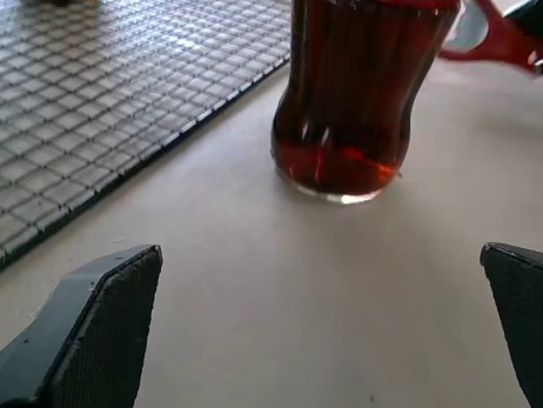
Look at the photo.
Checking pixel (537, 152) against pixel (114, 194), the farther from the camera turns out to be pixel (537, 152).
Of the pair pixel (239, 283) and pixel (149, 107), the one farther out is pixel (149, 107).
The distance from the camera to pixel (410, 68) is 164 millimetres.
The segment joining pixel (537, 152) and pixel (410, 68) has a length of 107 millimetres.
